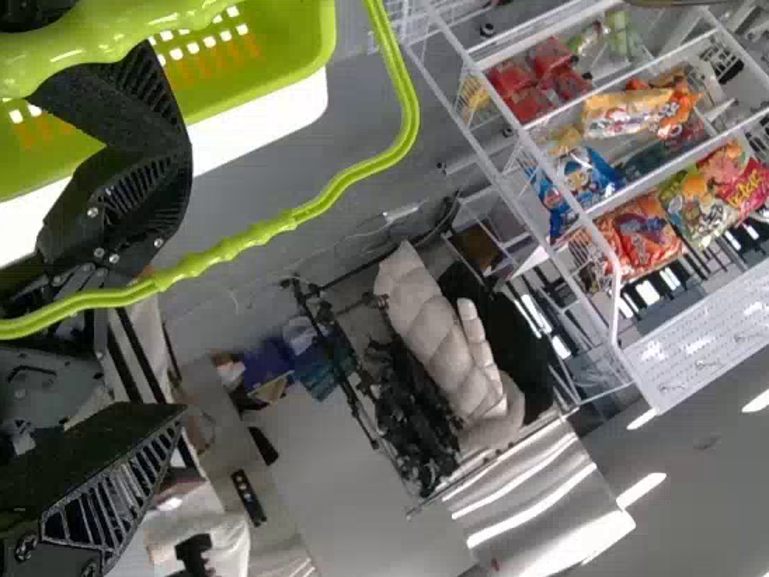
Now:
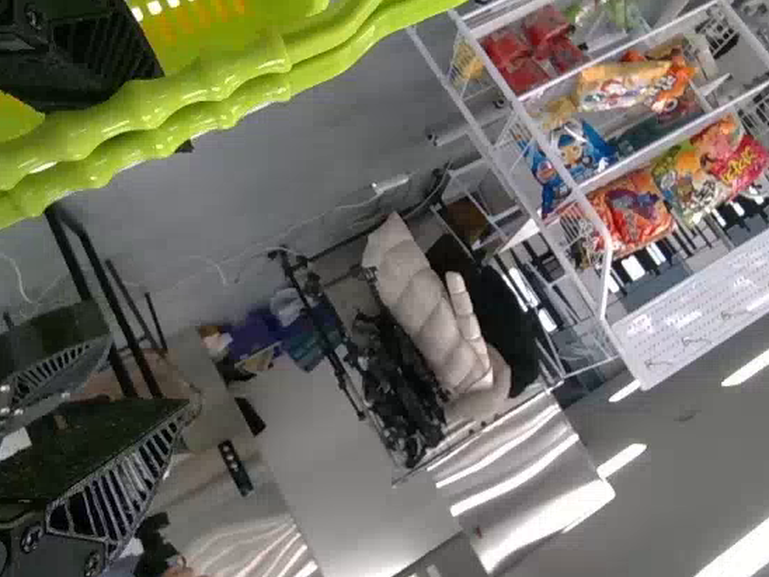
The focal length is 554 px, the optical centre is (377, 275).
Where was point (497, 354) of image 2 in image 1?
[511, 381]
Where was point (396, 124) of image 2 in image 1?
[406, 153]
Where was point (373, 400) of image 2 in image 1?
[387, 428]
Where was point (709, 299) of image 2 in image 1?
[721, 323]
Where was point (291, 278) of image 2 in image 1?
[303, 306]
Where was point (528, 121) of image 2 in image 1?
[534, 149]
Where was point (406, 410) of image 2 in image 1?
[419, 438]
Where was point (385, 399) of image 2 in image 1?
[398, 427]
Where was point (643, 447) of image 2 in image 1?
[663, 476]
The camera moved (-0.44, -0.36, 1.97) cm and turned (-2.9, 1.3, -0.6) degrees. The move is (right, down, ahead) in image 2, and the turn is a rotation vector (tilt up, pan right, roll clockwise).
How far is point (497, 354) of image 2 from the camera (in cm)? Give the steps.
Same point in image 1: (511, 381)
Lens distortion: small
Corrected for the turn = (511, 381) rotated by (2.9, -1.3, 0.6) degrees = (496, 353)
Parallax in x = 496 − 497 = -1 px, too small to triangulate
Depth by eye ≈ 333.5 cm
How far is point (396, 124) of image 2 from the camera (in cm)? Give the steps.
Same point in image 1: (406, 153)
Lens distortion: small
Corrected for the turn = (406, 153) rotated by (2.9, -1.3, 0.6) degrees = (395, 124)
Parallax in x = 395 − 396 = -1 px, too small to triangulate
Depth by eye ≈ 274.2 cm
